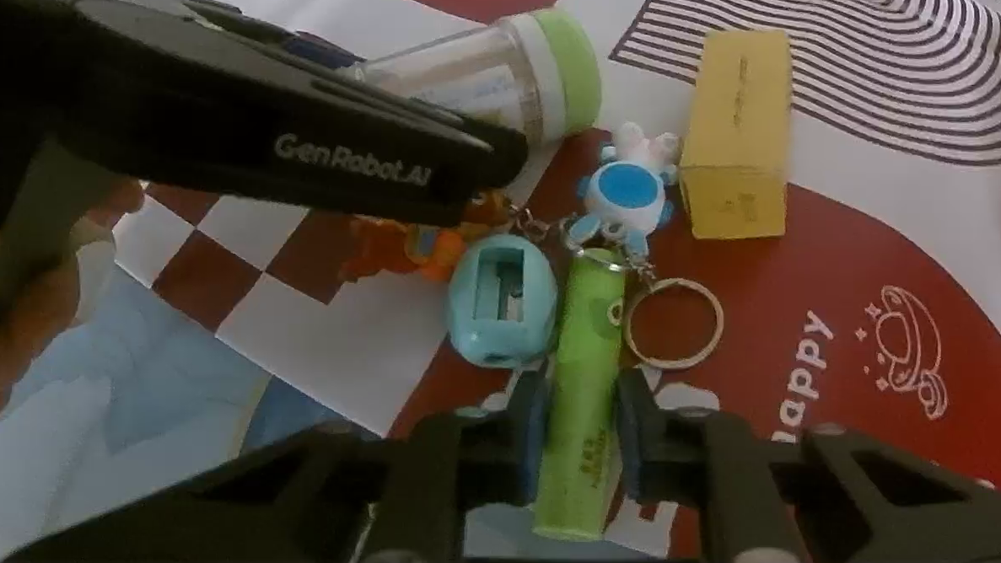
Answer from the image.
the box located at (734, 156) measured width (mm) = 31
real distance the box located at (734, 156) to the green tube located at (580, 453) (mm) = 96
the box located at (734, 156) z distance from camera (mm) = 179
